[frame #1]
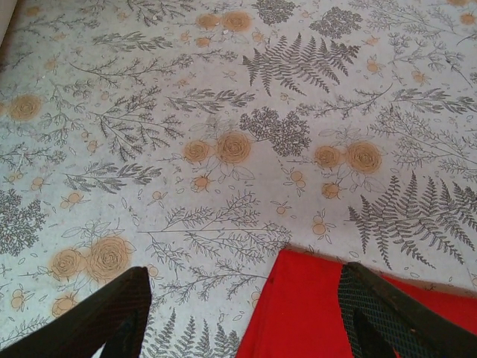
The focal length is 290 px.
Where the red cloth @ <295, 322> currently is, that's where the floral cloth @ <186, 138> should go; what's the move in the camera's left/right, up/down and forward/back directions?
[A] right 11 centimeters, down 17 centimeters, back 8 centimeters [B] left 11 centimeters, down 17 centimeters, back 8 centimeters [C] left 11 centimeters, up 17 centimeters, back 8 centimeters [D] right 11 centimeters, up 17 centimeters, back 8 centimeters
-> A
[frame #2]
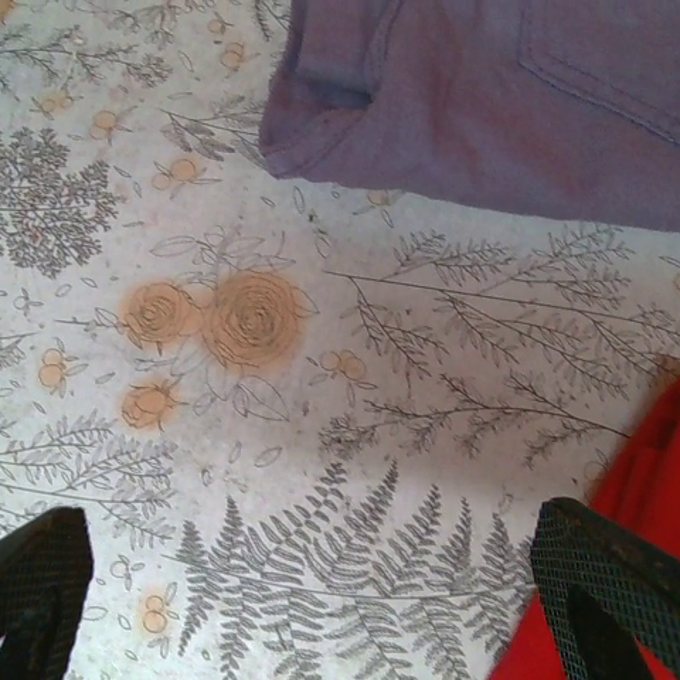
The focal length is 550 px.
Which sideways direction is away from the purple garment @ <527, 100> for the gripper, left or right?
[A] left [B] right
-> A
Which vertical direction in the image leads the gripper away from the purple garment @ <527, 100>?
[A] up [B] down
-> B
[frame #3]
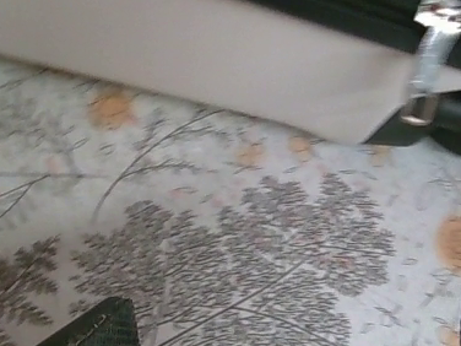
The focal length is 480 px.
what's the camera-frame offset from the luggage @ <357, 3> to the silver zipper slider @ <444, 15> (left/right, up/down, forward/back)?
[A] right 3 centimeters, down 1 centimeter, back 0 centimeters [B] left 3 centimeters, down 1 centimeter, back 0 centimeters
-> A
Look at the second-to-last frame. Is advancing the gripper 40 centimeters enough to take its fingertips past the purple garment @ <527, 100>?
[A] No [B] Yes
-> B
